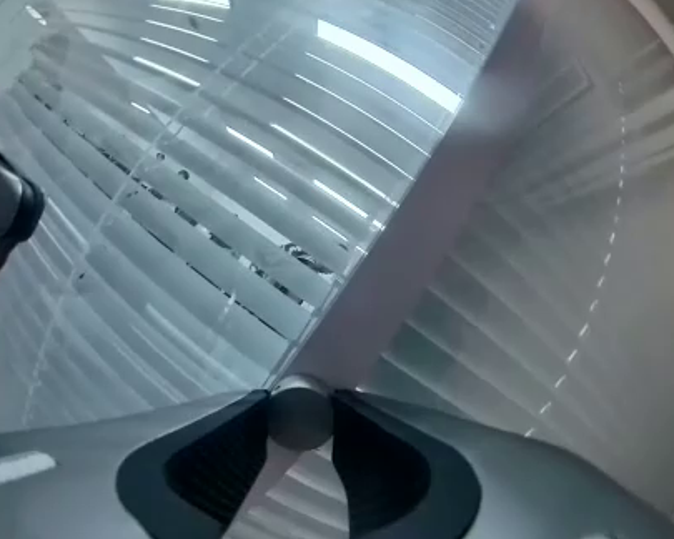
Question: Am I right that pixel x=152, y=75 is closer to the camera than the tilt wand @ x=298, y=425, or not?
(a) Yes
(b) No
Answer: (b)

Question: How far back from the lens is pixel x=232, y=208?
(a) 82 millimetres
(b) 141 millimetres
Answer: (b)

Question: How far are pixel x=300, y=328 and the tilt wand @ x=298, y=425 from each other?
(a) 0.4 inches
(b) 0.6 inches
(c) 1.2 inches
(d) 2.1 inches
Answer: (d)

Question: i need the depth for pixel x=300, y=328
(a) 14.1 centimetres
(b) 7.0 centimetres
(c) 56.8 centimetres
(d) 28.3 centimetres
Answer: (a)

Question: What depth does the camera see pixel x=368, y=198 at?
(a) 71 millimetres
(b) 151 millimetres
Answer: (b)

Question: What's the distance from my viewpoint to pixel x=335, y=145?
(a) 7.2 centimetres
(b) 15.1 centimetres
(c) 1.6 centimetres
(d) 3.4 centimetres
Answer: (b)

